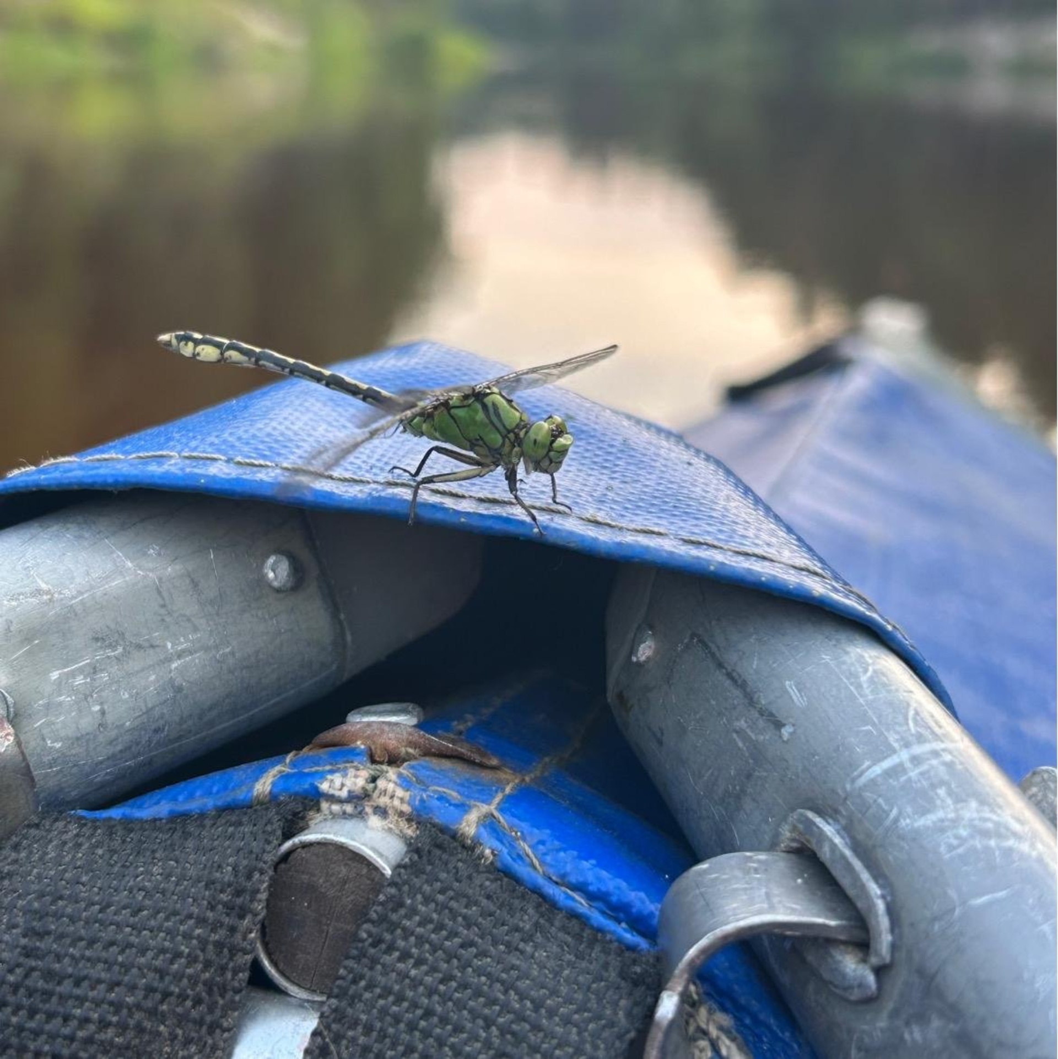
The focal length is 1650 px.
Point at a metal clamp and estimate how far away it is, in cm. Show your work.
Position in the image: (352, 844)
Edges: (276, 984), (366, 821)
Size in pixels = √((366 - 276)² + (984 - 821)²) = 186 px
Real size ≈ 2.0 cm
Distance = focal length × real size / size in pixels = 1650 × 2.0 / 186 = 17.7 cm
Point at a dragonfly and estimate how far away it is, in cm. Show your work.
Position in the image: (434, 413)
Edges: (158, 340), (571, 445)
Size in pixels = √((571 - 158)² + (445 - 340)²) = 426 px
Real size ≈ 5.5 cm
Distance = focal length × real size / size in pixels = 1650 × 5.5 / 426 = 21.3 cm
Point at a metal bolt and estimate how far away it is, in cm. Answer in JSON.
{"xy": [387, 713], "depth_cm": 19.3}
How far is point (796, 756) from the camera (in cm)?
17.6
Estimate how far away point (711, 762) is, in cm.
18.5
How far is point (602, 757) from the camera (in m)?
0.212
